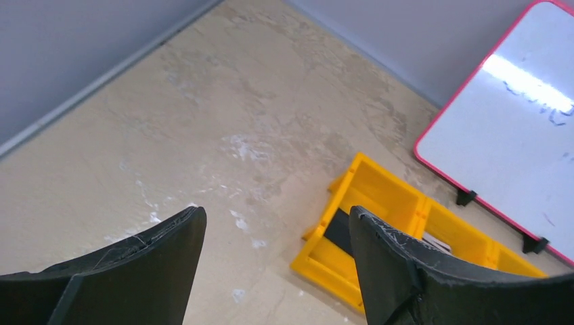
> Is the surface at (x=204, y=97) further away from the camera than the surface at (x=269, y=280)?
yes
> Quick one: the surface at (x=494, y=198) nearer the lens than the surface at (x=74, y=124)?
no
> Check which of the surface at (x=234, y=233) and the surface at (x=239, y=101) is farther from the camera.
the surface at (x=239, y=101)
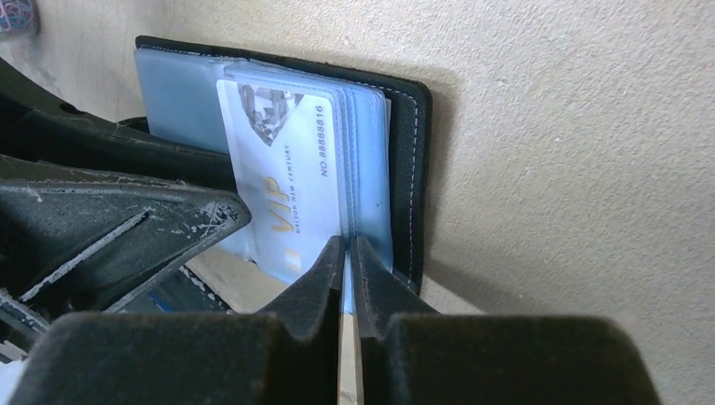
> Is the surface at (x=642, y=264) further away from the camera than the surface at (x=295, y=46)?
no
> Quick one: the surface at (x=110, y=38) nearer the lens than the surface at (x=512, y=160)?
no
> Check which of the surface at (x=570, y=17) and the surface at (x=342, y=197) is farther from the camera.
the surface at (x=342, y=197)
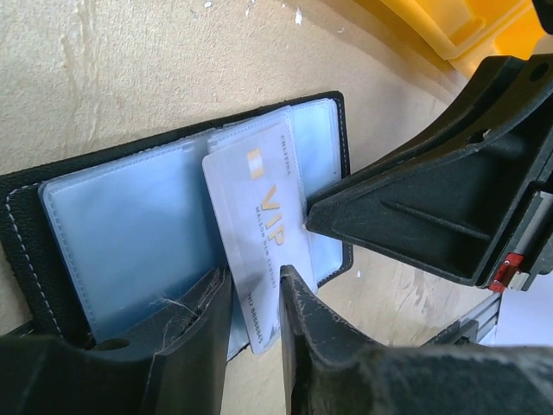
> Is the surface at (x=308, y=61) further away from the camera than the surface at (x=452, y=328)?
no
> Quick one: the surface at (x=212, y=337) nearer the lens than the surface at (x=193, y=363)?
no
> Check which of the surface at (x=219, y=354) and the surface at (x=423, y=68) is farther from the camera.
the surface at (x=423, y=68)
